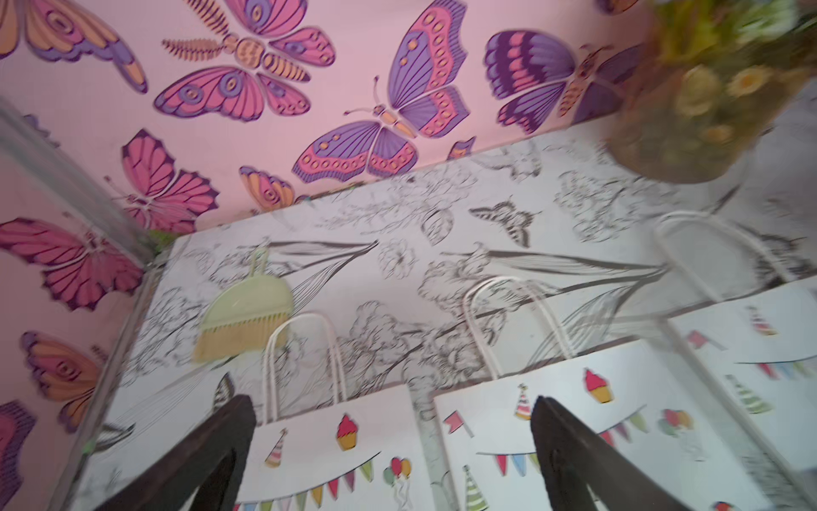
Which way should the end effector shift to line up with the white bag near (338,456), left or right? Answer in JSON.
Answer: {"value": "left"}
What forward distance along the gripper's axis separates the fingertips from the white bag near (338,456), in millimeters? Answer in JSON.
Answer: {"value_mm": 87}
